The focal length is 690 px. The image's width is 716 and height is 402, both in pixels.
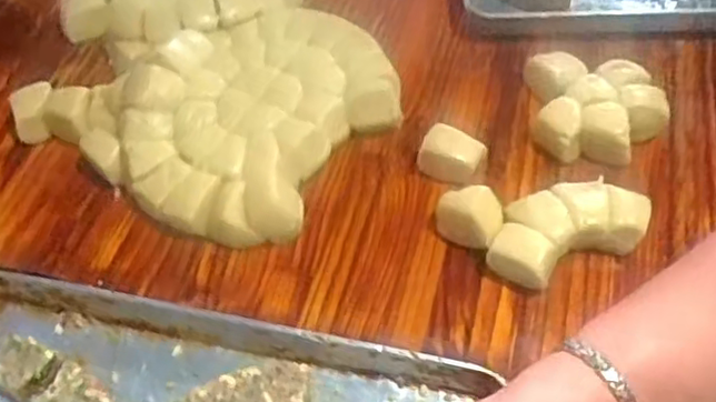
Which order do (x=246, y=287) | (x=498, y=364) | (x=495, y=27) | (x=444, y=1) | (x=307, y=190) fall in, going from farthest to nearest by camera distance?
1. (x=444, y=1)
2. (x=495, y=27)
3. (x=307, y=190)
4. (x=246, y=287)
5. (x=498, y=364)

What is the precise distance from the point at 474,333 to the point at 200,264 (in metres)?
0.29

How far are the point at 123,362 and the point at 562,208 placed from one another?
1.534 feet

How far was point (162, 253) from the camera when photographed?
29.43 inches

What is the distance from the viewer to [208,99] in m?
0.81

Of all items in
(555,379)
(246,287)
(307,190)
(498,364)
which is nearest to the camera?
(555,379)

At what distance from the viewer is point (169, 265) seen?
733 mm

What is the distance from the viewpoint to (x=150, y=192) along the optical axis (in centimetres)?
74.8

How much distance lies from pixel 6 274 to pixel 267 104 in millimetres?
328

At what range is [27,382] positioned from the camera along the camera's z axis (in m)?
0.65

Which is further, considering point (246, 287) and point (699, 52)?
point (699, 52)

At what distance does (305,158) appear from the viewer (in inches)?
29.67

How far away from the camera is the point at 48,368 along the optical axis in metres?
0.66

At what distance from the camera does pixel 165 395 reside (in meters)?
0.69

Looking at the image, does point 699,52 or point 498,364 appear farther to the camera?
point 699,52

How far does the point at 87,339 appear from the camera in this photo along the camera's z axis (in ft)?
2.37

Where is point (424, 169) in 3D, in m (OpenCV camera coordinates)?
(0.074, -0.035, 0.768)

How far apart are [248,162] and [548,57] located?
373mm

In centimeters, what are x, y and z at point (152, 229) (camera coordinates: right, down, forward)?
(-22.7, 3.1, 77.2)

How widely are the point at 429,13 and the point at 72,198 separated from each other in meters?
0.52

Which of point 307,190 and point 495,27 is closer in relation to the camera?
point 307,190

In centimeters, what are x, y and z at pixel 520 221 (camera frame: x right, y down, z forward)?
(16.3, 2.1, 69.0)

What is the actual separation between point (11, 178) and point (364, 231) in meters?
0.42
